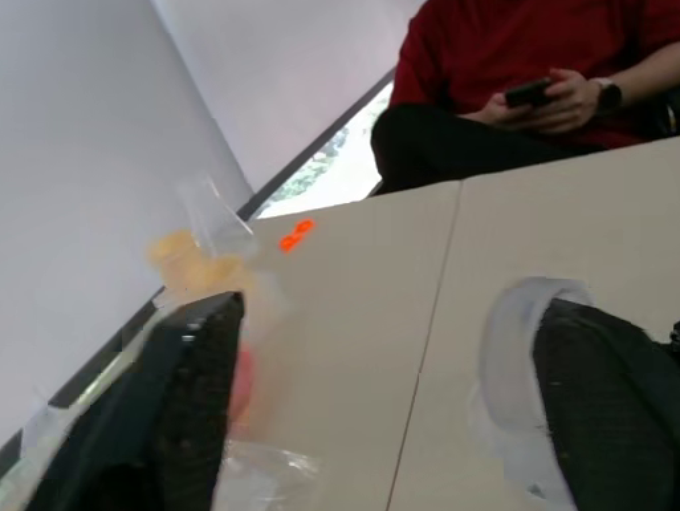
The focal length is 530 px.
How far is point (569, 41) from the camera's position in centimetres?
100.9

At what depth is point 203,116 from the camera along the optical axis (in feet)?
3.25

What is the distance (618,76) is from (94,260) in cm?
93.5

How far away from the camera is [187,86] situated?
3.163ft

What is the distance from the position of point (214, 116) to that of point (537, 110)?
0.59 m

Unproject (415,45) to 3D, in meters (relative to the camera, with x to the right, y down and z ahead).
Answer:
(0.162, -0.452, 1.139)

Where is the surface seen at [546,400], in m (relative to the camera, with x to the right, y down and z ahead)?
(0.039, 0.027, 0.097)

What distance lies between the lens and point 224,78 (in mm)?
1051

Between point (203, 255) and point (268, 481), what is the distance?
0.825 ft

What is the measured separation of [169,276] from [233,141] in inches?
23.41

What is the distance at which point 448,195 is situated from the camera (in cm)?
67.0

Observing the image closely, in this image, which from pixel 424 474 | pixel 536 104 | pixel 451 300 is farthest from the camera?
pixel 536 104

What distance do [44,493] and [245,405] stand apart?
1.323ft

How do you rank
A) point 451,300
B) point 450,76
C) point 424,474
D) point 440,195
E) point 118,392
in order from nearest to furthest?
point 118,392, point 424,474, point 451,300, point 440,195, point 450,76

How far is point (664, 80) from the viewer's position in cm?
94.4

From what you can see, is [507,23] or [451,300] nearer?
[451,300]

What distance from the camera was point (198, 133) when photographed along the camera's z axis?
970mm

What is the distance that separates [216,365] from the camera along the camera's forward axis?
0.277ft

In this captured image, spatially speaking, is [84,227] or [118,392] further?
[84,227]

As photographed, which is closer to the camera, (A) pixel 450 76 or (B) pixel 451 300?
(B) pixel 451 300

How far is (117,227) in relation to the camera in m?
0.79

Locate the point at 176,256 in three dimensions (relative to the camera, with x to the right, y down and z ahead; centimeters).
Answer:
(-16.1, 0.1, 51.7)

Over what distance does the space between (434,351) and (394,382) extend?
44 mm
